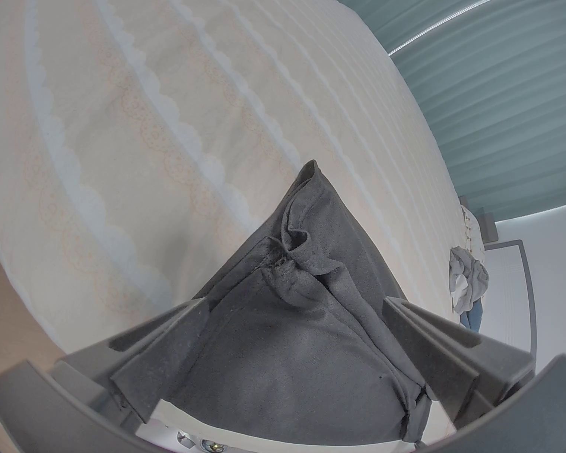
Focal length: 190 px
Q1. Could you estimate how far the point at <410, 212> is from the camera? Use a full sentence.
A1. From the lens, the point at <410, 212> is about 32.9 cm away.

Q2. Looking at this photo, what's the depth of the point at <250, 317>? Use a full sentence.
A2. From the lens, the point at <250, 317> is about 12.3 cm away.

Q3. How far away does the point at <417, 223> sit from the point where this was shot? Use a full sentence.
A3. The range from the camera to the point at <417, 223> is 35.0 cm.

Q4. Which one is closer up, the point at <356, 252> or the point at <286, 265>? Use a full sentence.
A4. In the comparison between the point at <356, 252> and the point at <286, 265>, the closer to the camera is the point at <286, 265>.

